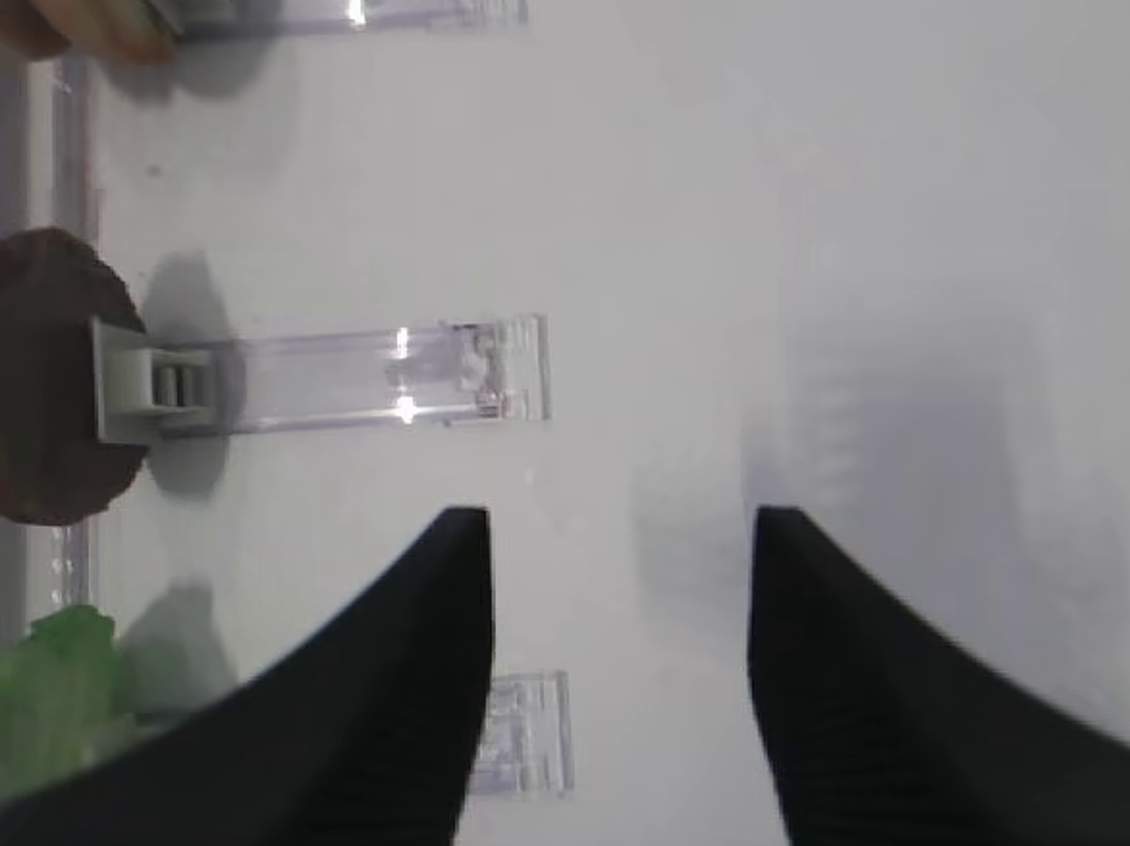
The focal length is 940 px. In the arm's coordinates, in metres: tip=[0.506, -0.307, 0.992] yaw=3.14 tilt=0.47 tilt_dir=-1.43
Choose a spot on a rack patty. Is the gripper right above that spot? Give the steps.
Rack patty: pixel (49, 376)
Where the gripper would land: (658, 495)
Error right in the image ≈ -0.177 m
Error up in the image ≈ 0.036 m
Image right, in the arm's axes = (cos(yaw), sin(yaw)) = (cos(3.14), sin(3.14)) = (-1.000, 0.002)
Image up, in the arm's axes = (-sin(yaw), cos(yaw)) = (-0.002, -1.000)
Move = error right * image right + error up * image up = -0.177 * (-1.000, 0.002) + 0.036 * (-0.002, -1.000) = (0.177, -0.036) m
New position = tip + move = (0.506, -0.307) + (0.177, -0.036) = (0.683, -0.343) m
Distance to move = sqrt(0.177^2 + (-0.036)^2) = 0.181 m
Lined up (within 0.02 m)? 0.181 >= 0.02, so no
